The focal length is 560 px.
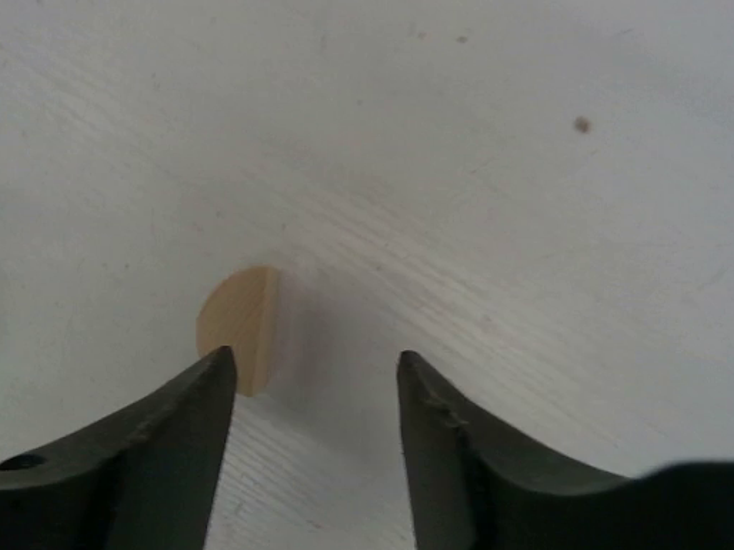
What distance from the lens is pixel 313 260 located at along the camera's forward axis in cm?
21.2

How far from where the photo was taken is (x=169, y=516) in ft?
0.29

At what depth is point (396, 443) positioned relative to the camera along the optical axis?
20.9 centimetres

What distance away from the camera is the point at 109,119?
0.696 feet

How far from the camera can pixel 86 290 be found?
209 mm

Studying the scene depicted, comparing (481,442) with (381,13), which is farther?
(381,13)

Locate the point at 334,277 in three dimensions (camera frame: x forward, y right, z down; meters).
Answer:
(0.212, -0.012, 0.001)

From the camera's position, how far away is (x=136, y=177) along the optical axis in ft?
0.69

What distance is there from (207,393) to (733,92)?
0.22 m

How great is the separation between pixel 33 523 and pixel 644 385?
0.21 m

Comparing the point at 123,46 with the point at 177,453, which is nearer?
the point at 177,453

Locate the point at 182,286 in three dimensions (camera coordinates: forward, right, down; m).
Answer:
(0.210, -0.070, 0.004)

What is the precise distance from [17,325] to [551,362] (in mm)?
205

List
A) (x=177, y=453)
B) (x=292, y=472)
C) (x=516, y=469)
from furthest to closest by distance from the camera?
(x=292, y=472) > (x=177, y=453) > (x=516, y=469)

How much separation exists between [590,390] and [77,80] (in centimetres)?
22.9

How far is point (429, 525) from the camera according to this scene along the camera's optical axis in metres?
0.10

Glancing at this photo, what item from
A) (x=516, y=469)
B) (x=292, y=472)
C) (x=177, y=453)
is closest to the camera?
(x=516, y=469)

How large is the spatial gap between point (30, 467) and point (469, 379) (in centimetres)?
16.4

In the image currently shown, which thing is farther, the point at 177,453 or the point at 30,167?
the point at 30,167

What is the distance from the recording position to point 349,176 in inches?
8.41

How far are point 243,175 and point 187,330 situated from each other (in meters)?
0.06

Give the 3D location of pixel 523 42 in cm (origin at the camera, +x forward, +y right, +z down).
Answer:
(21.8, 5.9, -8.8)

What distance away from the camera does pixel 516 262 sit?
0.21 m
